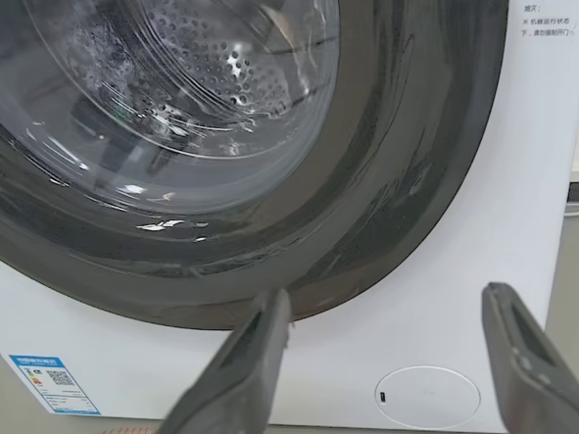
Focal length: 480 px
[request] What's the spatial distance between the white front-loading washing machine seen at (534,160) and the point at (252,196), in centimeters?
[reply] ~23.1 cm
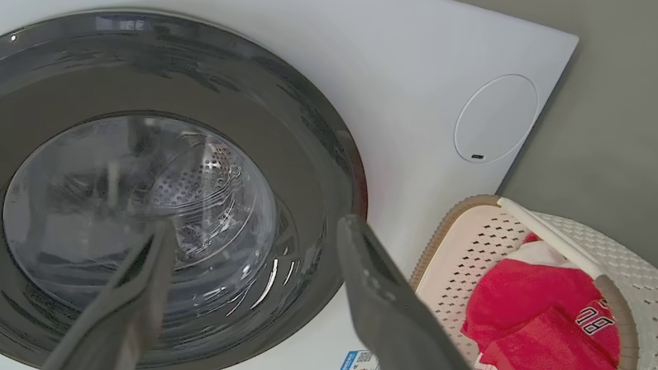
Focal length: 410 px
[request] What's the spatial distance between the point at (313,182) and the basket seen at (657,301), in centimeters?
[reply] ~31.9 cm
